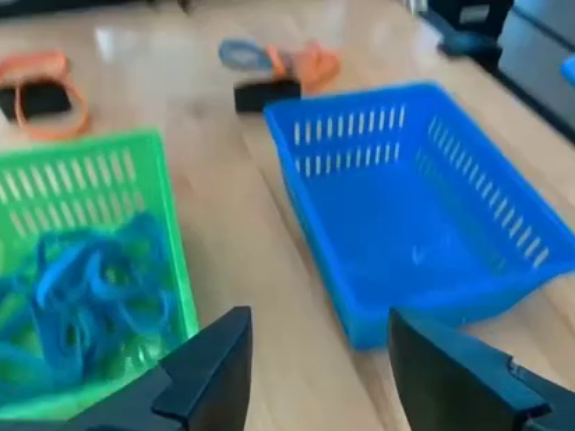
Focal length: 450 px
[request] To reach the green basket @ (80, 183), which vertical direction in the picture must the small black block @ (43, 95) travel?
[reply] down
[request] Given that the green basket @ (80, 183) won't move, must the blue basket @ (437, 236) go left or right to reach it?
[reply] left
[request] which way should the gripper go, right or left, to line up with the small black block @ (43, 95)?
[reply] left
